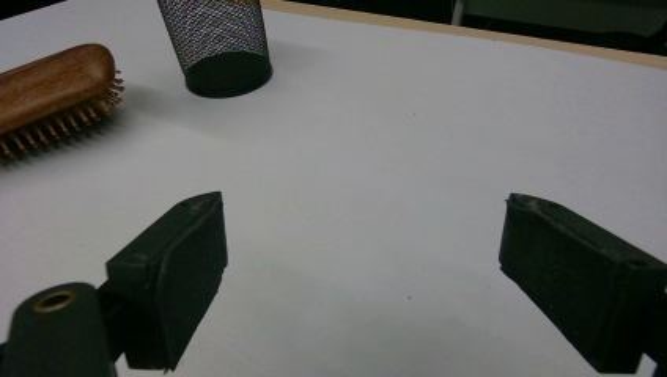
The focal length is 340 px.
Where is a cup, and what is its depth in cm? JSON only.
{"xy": [216, 43], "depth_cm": 27.2}
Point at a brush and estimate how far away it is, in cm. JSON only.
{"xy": [51, 87], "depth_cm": 24.1}
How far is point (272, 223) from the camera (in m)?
0.200
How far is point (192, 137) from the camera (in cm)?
26.3
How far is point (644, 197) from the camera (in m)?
0.204
